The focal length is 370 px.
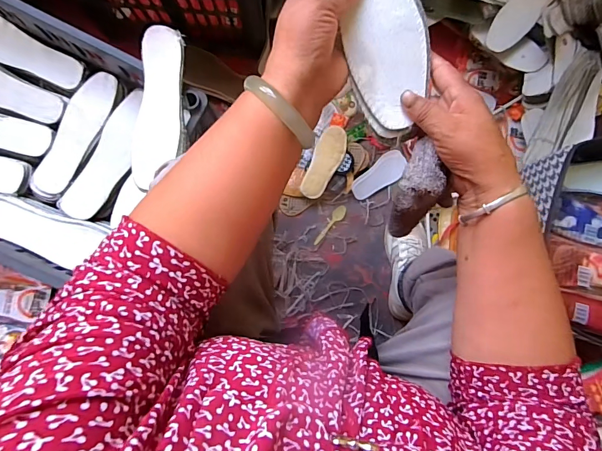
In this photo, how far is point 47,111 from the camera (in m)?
0.66

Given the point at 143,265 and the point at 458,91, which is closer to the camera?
the point at 143,265

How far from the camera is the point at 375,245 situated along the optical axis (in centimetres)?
84.0

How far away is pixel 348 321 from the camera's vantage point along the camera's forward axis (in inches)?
32.87

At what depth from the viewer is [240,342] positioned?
1.016 feet

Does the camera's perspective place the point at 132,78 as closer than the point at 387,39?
No

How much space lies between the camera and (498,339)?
12.36 inches

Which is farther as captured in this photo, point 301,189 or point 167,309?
point 301,189

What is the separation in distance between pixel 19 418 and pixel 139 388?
55 mm

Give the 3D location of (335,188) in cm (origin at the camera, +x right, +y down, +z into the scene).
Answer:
(7.9, -8.2, 82.4)

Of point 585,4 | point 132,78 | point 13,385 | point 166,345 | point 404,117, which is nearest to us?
point 13,385

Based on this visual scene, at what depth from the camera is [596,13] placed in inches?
28.23

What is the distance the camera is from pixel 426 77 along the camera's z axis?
12.88 inches

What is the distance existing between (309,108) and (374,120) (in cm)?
6.6

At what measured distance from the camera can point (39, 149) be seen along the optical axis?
2.154 feet

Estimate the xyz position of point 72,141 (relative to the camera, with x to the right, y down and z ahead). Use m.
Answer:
(-0.381, -0.142, 0.657)

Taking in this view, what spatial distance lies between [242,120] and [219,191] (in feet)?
0.19

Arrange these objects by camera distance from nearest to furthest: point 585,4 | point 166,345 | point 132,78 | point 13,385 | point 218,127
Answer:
1. point 13,385
2. point 166,345
3. point 218,127
4. point 132,78
5. point 585,4

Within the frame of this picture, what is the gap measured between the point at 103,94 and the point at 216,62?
0.20m

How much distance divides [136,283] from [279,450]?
14.8cm

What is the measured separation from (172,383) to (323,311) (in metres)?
0.58

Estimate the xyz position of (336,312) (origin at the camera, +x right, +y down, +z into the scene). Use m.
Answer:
(0.082, 0.194, 0.825)

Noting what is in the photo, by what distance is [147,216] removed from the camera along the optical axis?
0.29 meters
